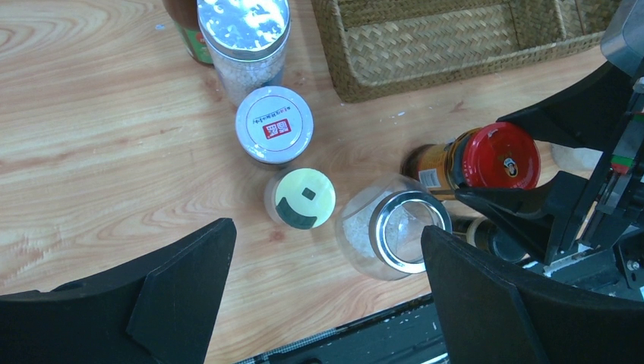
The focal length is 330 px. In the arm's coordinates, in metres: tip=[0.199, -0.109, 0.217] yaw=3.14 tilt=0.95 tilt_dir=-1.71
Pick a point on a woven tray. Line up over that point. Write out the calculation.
Woven tray: pixel (403, 45)
Going straight down, the gripper lands at: (301, 218)
Gap right in the picture ≈ 0.125 m
Gap up in the picture ≈ 0.199 m
Picture right, in the arm's axes = (cos(yaw), sin(yaw)) = (cos(3.14), sin(3.14)) = (-1.000, 0.002)
Picture up, in the arm's axes = (-sin(yaw), cos(yaw)) = (-0.002, -1.000)
Move = gap right × picture right + gap up × picture up = 0.125 × (-1.000, 0.002) + 0.199 × (-0.002, -1.000) = (-0.125, -0.199) m
New position = tip + move = (0.199, -0.109) + (-0.125, -0.199) = (0.074, -0.308) m
Distance to move = √((-0.125)² + (-0.199)²) = 0.235 m
Lined up already (within 0.02 m)? 0.235 ≥ 0.02, so no
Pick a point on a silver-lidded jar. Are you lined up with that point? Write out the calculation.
Silver-lidded jar: pixel (244, 26)
Going straight down, the gripper lands at: (301, 218)
Gap right in the picture ≈ -0.044 m
Gap up in the picture ≈ 0.120 m
Picture right, in the arm's axes = (cos(yaw), sin(yaw)) = (cos(3.14), sin(3.14)) = (-1.000, 0.002)
Picture up, in the arm's axes = (-sin(yaw), cos(yaw)) = (-0.002, -1.000)
Move = gap right × picture right + gap up × picture up = -0.044 × (-1.000, 0.002) + 0.120 × (-0.002, -1.000) = (0.044, -0.120) m
New position = tip + move = (0.199, -0.109) + (0.044, -0.120) = (0.243, -0.229) m
Distance to move = √(0.044² + (-0.120)²) = 0.128 m
Lined up (within 0.02 m)? 0.128 ≥ 0.02, so no
